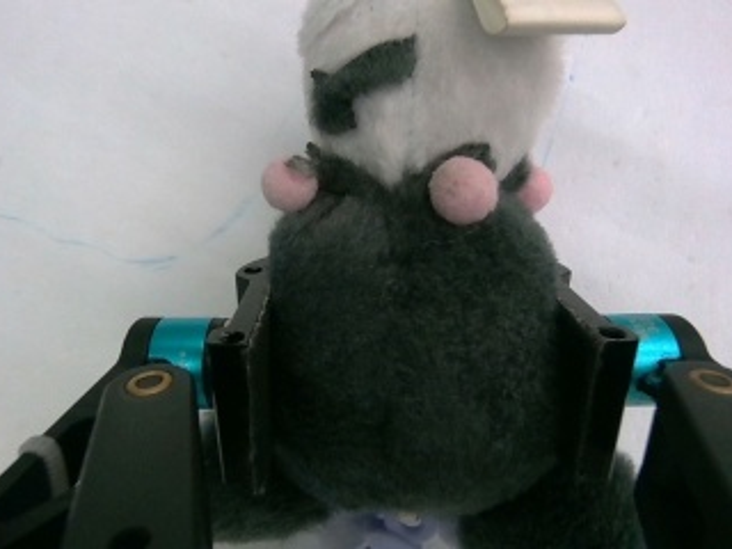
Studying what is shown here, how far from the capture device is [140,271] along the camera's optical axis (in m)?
0.13

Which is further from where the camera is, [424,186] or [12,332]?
[12,332]

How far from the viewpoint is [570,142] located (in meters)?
0.14

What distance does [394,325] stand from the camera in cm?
6.4

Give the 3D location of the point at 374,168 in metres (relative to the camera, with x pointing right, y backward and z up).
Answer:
(0.001, -0.069, 0.015)

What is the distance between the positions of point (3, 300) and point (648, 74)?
0.19 meters

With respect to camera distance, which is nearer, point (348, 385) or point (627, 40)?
point (348, 385)

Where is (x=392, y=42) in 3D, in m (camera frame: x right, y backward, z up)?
(0.003, -0.065, 0.030)

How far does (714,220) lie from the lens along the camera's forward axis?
137mm

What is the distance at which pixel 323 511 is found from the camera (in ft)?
0.26

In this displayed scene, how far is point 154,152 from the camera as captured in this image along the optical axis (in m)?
0.14

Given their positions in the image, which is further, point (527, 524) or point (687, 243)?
point (687, 243)

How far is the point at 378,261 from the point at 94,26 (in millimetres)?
141

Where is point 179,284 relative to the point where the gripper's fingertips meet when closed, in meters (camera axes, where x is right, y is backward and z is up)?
(-0.055, -0.021, 0.003)

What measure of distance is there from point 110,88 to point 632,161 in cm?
15.2

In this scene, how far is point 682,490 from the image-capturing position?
62 mm

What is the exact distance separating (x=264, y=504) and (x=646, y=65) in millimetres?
153

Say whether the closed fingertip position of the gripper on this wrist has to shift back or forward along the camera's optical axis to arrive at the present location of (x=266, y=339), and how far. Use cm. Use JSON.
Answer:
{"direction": "back", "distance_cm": 4.2}

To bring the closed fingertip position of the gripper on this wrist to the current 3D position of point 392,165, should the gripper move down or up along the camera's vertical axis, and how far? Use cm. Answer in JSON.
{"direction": "up", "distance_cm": 2.1}

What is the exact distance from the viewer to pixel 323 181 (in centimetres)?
7.3

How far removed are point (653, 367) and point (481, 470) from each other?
0.099 ft

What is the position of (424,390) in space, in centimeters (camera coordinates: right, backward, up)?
(0.7, -6.4, -1.5)

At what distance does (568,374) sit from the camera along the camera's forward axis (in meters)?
0.07

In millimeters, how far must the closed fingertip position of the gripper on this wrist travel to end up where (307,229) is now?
46

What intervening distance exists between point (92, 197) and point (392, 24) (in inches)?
4.34
